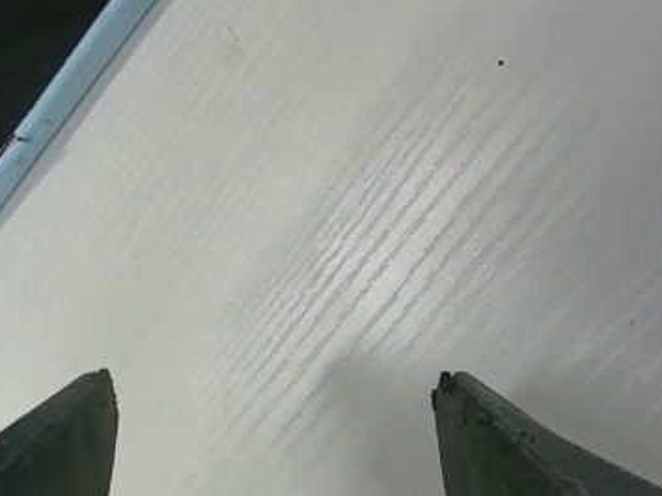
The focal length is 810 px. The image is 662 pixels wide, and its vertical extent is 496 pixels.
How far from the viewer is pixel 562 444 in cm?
10.7

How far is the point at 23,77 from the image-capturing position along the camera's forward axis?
0.216 metres

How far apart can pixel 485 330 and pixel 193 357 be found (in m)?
0.074

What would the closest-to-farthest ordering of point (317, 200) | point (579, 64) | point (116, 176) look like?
point (579, 64) < point (317, 200) < point (116, 176)

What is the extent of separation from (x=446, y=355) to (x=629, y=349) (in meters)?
0.037

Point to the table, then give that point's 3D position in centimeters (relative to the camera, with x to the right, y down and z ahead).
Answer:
(271,398), at (-1.5, 3.6, 19.3)

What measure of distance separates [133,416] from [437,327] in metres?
0.085

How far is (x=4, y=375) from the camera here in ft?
0.741

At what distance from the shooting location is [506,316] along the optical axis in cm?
17.4

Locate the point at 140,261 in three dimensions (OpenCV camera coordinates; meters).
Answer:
(-0.050, 0.004, 0.210)

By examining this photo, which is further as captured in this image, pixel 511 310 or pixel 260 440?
pixel 260 440

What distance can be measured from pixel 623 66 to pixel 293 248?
0.081 meters

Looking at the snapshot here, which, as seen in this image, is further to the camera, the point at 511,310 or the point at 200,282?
the point at 200,282

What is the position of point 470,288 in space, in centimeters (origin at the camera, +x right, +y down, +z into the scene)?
(3.0, 0.9, 17.7)

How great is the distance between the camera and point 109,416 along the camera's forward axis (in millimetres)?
141

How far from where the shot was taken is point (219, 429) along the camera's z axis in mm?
198

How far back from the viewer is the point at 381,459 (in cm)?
18.2

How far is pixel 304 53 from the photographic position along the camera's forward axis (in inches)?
7.74
